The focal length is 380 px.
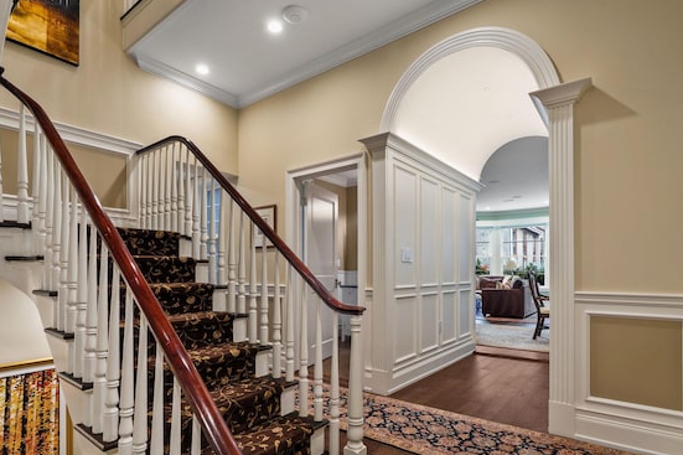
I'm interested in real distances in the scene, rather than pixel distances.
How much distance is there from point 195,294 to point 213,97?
2.82 metres

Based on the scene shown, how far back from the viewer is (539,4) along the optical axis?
2.78m

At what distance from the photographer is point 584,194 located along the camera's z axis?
2.49 meters

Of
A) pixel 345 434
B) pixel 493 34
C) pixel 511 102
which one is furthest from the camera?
pixel 511 102

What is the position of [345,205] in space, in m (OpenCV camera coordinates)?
(0.06, -0.38, 6.60)

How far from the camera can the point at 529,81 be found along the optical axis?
372 centimetres

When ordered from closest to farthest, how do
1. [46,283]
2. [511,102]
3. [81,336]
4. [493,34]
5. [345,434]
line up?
[81,336], [46,283], [345,434], [493,34], [511,102]

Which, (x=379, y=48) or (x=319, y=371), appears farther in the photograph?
(x=379, y=48)

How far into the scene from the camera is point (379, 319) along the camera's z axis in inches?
130

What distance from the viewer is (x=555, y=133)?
2603 millimetres

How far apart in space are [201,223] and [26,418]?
2.71 metres

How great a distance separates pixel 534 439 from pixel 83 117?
175 inches

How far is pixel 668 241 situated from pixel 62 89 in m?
4.72

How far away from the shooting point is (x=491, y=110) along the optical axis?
428 cm

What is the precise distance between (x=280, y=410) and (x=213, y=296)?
1.00m

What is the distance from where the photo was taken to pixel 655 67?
7.67 feet

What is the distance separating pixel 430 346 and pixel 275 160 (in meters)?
2.65

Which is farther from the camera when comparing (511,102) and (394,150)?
(511,102)

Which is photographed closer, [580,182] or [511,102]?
[580,182]

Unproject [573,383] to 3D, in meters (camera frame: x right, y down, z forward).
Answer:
(1.47, 0.99, 2.43)

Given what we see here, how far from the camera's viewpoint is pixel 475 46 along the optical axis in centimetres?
306

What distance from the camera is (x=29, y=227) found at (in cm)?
227

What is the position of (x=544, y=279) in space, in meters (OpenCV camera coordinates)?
(6.24, 1.61, 11.86)
